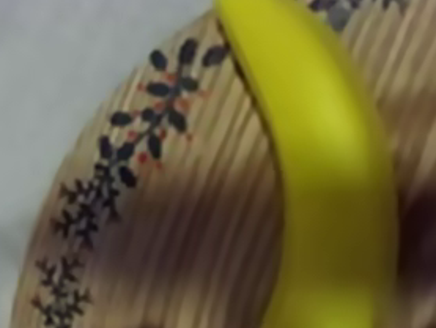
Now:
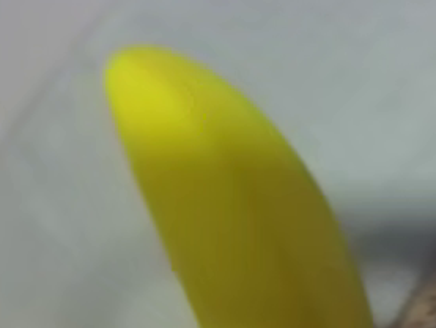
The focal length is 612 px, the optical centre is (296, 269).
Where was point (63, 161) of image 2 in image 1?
out of view
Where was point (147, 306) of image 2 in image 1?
out of view
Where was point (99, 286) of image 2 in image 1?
out of view
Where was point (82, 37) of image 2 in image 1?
out of view
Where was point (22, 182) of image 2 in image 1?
out of view
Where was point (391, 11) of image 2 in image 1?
out of view
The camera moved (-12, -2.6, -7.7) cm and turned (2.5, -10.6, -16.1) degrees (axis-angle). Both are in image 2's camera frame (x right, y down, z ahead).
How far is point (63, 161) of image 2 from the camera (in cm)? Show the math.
Match in image 1: out of view, so can't triangulate
Depth ≈ 37.1 cm
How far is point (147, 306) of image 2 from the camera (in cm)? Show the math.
Match in image 1: out of view, so can't triangulate
Depth ≈ 35.3 cm
